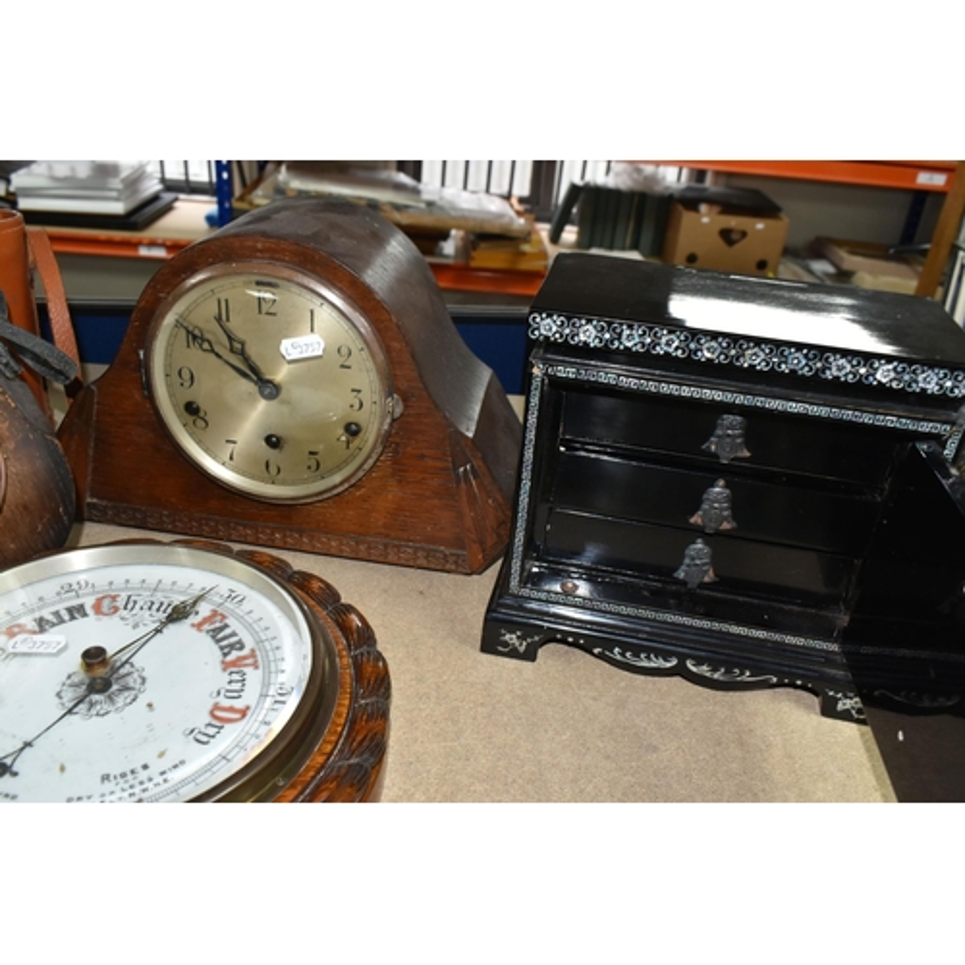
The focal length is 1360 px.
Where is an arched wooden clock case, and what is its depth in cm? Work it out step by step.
Pixel: (415, 454)
Endpoints: (83, 392), (520, 427)
Size in pixels = √((520 − 83)² + (427 − 392)²) = 438 px
Real size ≈ 34.6 cm
Distance from the camera = focal length × real size ÷ size in pixels = 1360 × 34.6 ÷ 438 = 107.4 cm
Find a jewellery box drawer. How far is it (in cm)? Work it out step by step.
Pixel: (736, 439)
Endpoints: (566, 412), (894, 454)
Size in pixels = √((894 − 566)² + (454 − 412)²) = 331 px
Real size ≈ 23.5 cm
Distance from the camera = focal length × real size ÷ size in pixels = 1360 × 23.5 ÷ 331 = 96.6 cm
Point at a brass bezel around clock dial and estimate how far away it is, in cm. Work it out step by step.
Pixel: (269, 381)
Endpoints: (168, 296), (371, 466)
Size in pixels = √((371 − 168)² + (466 − 296)²) = 265 px
Real size ≈ 20.2 cm
Distance from the camera = focal length × real size ÷ size in pixels = 1360 × 20.2 ÷ 265 = 103.7 cm
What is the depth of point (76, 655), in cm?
88.4
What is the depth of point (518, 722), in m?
0.98
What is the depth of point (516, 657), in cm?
103.5
